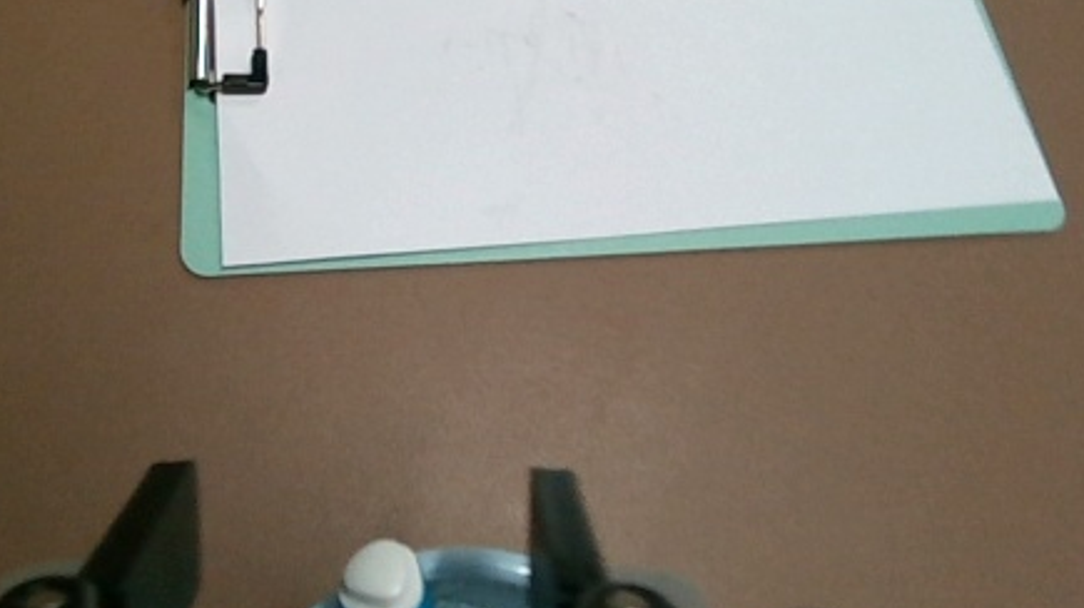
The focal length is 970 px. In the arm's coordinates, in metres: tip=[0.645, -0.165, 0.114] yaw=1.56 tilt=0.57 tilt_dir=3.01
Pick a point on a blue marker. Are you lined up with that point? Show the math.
Blue marker: at (385, 599)
Going straight down, the gripper lands at: (369, 519)
Offset right in the image ≈ 0.003 m
Offset up in the image ≈ -0.013 m
Image right, in the arm's axes = (cos(yaw), sin(yaw)) = (cos(1.56), sin(1.56)) = (0.011, 1.000)
Image up, in the arm's axes = (-sin(yaw), cos(yaw)) = (-1.000, 0.011)
Move = offset right × image right + offset up × image up = 0.003 × (0.011, 1.000) + (-0.013) × (-1.000, 0.011) = (0.013, 0.003) m
Goal = tip + move = (0.645, -0.165) + (0.013, 0.003) = (0.658, -0.162) m
Distance to move = √(0.013² + 0.003²) = 0.013 m
Lined up (within 0.02 m)? 0.013 < 0.02, so yes
